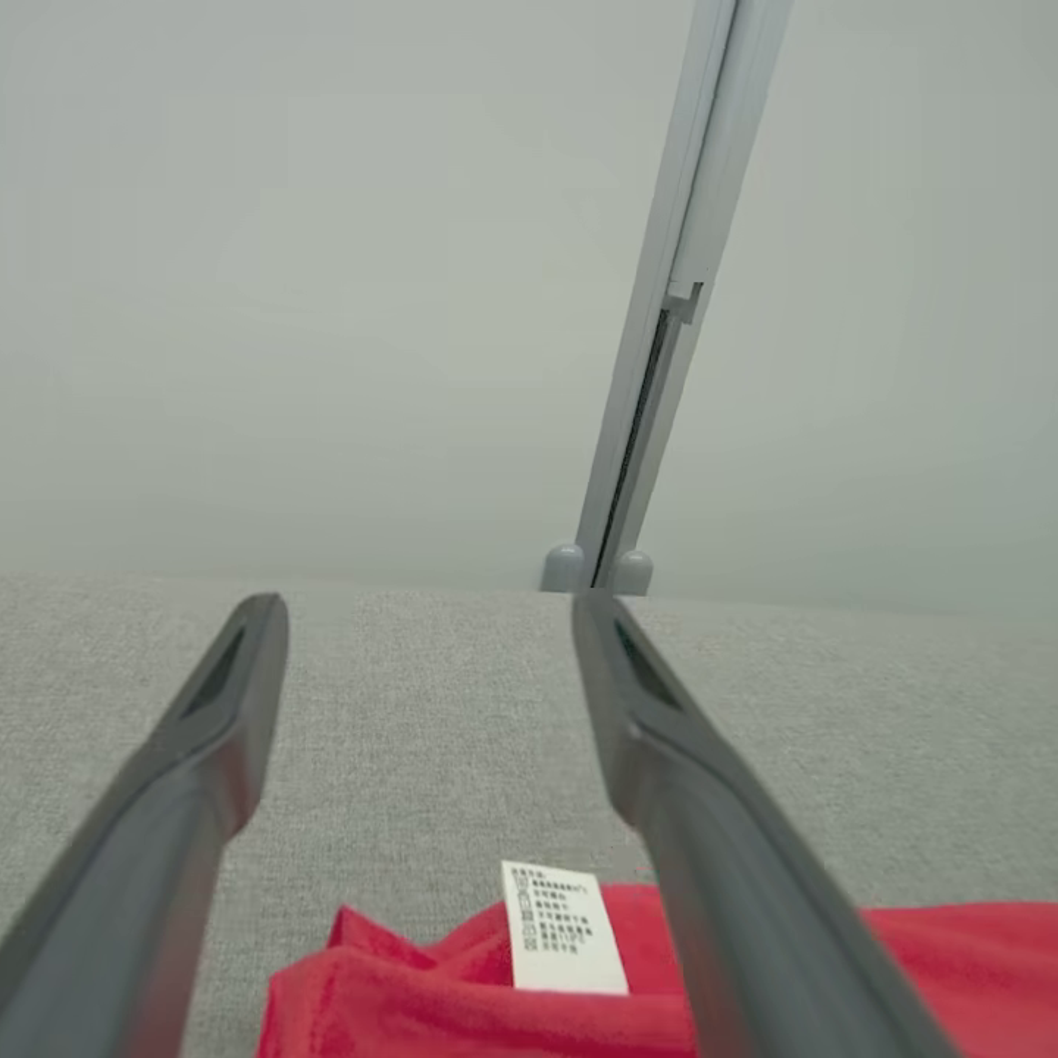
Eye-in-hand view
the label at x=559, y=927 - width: 2.5 centimetres
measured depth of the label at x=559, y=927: 17.0 centimetres
